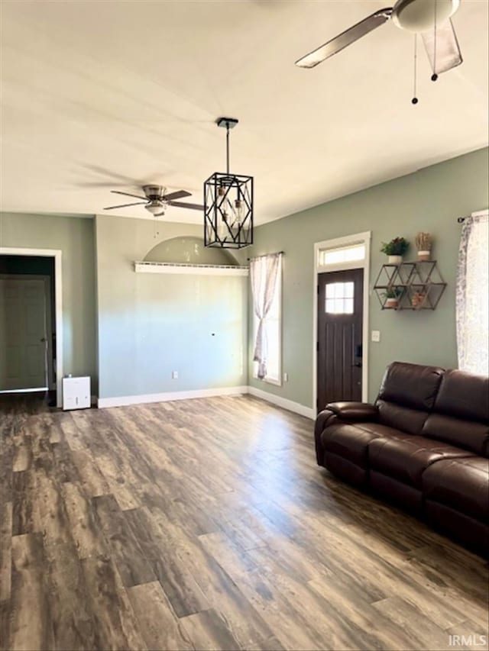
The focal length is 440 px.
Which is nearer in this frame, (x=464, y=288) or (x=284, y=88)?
(x=284, y=88)

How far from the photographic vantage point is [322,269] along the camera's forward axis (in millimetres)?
5824

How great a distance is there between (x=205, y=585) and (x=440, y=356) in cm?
296

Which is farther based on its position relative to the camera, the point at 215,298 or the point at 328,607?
the point at 215,298

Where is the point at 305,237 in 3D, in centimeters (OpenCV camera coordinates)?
(85, -124, 620)

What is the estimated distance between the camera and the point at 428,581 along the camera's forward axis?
96.7 inches

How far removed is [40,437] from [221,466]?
7.84 feet

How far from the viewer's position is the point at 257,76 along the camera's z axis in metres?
2.62

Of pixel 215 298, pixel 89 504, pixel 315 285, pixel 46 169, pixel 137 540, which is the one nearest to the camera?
pixel 137 540

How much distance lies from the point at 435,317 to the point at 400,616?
2781mm

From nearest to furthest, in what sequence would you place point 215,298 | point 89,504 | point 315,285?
point 89,504, point 315,285, point 215,298

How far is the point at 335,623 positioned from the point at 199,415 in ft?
14.0

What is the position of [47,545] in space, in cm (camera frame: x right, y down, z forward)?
(-127, 142, 285)

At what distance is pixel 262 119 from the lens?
128 inches

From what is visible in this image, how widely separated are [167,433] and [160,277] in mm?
2759

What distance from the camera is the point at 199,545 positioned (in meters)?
2.85

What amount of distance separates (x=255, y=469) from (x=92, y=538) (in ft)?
5.48

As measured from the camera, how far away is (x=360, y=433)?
3.72m

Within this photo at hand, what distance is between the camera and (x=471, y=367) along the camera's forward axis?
383cm

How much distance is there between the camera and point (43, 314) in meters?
8.59

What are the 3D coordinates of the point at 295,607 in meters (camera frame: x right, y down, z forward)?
(0.26, 1.44, 2.26)

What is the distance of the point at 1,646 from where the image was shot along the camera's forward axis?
1.98 meters
